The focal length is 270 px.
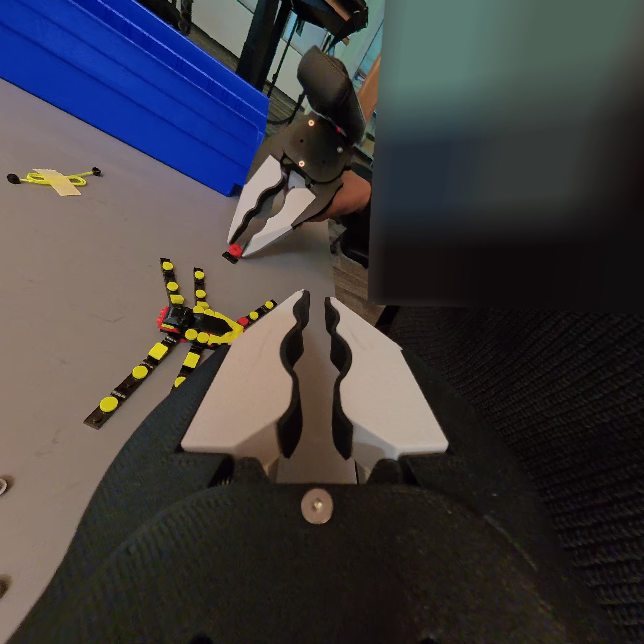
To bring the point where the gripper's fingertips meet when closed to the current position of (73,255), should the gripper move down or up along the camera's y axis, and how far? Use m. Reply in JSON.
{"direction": "up", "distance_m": 0.035}

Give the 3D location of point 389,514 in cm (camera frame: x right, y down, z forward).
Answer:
(1.2, 3.5, 4.9)

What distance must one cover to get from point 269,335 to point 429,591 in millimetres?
78

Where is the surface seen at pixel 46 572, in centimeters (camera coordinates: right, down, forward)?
(-11.3, 10.2, 11.0)

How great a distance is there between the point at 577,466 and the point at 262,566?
181 mm

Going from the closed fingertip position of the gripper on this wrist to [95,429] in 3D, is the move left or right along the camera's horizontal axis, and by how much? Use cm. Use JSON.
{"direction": "left", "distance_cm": 12.3}

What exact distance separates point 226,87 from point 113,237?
365mm

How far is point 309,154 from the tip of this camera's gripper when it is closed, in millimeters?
206

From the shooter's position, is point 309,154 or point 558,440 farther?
point 309,154

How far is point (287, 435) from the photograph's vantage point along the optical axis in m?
0.072

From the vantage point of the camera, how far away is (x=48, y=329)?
16.4 centimetres

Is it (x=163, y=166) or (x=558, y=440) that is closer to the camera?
(x=558, y=440)

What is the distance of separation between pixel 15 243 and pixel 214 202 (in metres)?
0.211

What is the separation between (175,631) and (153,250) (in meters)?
0.272

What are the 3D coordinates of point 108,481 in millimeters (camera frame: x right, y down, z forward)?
(-45, 34, 58)

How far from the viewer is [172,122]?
0.309 meters

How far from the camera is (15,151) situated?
23.3 centimetres

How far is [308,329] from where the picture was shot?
29.7 cm

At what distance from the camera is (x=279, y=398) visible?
0.076 metres

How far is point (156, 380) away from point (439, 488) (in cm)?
18.2

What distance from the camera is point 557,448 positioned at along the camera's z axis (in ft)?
0.501

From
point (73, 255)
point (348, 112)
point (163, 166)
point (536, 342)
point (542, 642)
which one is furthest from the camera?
point (163, 166)

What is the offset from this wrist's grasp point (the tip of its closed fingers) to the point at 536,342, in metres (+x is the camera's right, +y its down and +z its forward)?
(0.134, 0.027, 0.016)

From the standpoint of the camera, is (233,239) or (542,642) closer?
(542,642)

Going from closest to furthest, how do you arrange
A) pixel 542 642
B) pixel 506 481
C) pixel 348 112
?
pixel 542 642
pixel 506 481
pixel 348 112

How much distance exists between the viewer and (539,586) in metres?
0.041

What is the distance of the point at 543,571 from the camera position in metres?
0.045
